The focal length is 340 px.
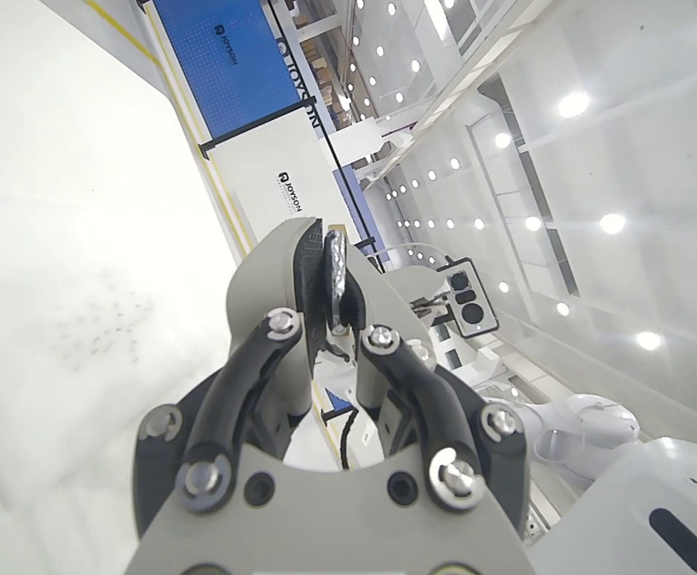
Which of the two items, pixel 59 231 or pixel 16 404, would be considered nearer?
pixel 16 404

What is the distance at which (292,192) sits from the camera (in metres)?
2.997

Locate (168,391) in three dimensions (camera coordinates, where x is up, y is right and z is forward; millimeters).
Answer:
(-110, -189, 358)

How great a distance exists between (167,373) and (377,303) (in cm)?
34.3

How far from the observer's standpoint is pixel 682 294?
3856 millimetres

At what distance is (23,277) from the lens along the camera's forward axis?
228 millimetres

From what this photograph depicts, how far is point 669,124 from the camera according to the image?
318.0cm

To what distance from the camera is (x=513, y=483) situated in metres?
0.069

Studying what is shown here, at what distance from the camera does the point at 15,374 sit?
8.05 inches

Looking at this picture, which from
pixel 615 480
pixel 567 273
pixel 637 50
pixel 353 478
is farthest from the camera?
pixel 567 273

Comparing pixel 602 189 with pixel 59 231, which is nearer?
pixel 59 231

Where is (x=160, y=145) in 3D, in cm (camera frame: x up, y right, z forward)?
(23.6, -31.7, 53.3)

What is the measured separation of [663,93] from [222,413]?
4.831 metres

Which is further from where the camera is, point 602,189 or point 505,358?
point 505,358

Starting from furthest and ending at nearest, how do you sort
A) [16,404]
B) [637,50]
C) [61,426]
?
1. [637,50]
2. [61,426]
3. [16,404]

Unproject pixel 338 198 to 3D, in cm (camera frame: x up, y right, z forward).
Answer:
(81.2, -9.3, 303.4)

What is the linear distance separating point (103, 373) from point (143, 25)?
11.677 ft

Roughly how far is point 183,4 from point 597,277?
5961 millimetres

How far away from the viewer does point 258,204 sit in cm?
301.6

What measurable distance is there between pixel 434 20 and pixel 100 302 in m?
5.906

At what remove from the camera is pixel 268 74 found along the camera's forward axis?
282.0 centimetres

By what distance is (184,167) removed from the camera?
0.618m

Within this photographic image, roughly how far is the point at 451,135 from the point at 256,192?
458.1 cm
